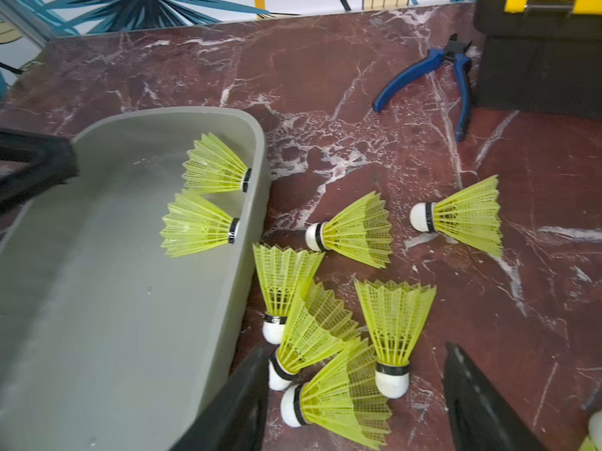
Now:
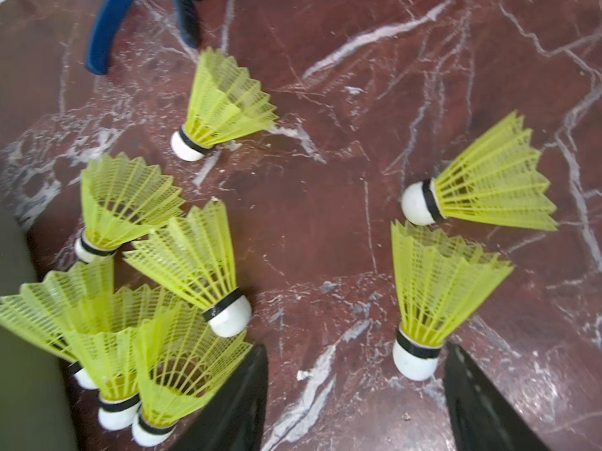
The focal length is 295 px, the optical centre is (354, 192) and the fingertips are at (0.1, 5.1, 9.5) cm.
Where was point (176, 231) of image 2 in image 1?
[396, 299]
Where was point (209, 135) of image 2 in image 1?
[448, 228]
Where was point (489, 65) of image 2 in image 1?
out of view
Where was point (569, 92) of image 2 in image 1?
out of view
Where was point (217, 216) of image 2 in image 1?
[426, 303]
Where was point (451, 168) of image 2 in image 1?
out of view
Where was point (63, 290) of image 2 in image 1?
[302, 266]
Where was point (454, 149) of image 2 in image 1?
out of view
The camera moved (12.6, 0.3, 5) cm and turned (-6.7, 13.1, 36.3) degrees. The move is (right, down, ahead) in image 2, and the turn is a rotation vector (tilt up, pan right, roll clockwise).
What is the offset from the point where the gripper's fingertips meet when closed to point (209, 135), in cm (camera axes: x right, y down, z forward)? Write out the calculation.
Match in image 1: (448, 228)
Lens distortion: small
Corrected for the turn = (448, 228) rotated by (6.7, -13.1, -36.3) degrees = (374, 155)
Shift in x = 374 - 209 = 165 px
Pixels from centre = 374 - 354 = 20 px
Depth = (focal length * move right - pixels from centre * move ahead) / shift = (295 * 12.6 - 20 * 5) / 165 = (3717 - 100) / 165 = 3617 / 165 = 21.9 cm
Right of the camera: about -10.8 cm
Down from the camera: about -3.9 cm
Offset = (right, down, depth) - fingertips = (-10.8, -3.9, 21.9) - (0.1, 5.1, 9.5) = (-10.9, -9.0, 12.4) cm
Between the fingers? no
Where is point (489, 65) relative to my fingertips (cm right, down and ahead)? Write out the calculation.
Match in image 1: out of view, so can't triangulate
Estimated depth: about 21.7 cm
Right of the camera: about 10.0 cm
Down from the camera: about -8.7 cm
Offset = (right, down, depth) - fingertips = (10.0, -8.7, 21.7) - (0.1, 5.1, 9.5) = (9.9, -13.8, 12.2) cm
Between the fingers? no
